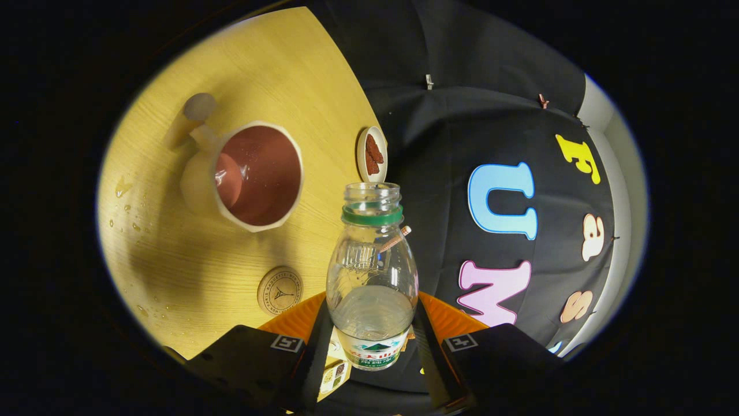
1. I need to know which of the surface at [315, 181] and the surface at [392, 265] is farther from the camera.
surface at [315, 181]
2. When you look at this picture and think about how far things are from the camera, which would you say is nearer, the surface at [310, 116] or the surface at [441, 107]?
surface at [310, 116]
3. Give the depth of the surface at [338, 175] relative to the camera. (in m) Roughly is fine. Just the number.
0.44
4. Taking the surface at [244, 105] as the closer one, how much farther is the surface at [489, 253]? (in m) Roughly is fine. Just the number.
0.39
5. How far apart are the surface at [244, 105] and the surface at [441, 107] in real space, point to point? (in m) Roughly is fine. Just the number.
0.84
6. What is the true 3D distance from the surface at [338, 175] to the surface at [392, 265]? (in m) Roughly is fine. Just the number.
0.39
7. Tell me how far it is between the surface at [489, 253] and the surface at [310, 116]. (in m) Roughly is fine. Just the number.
0.69
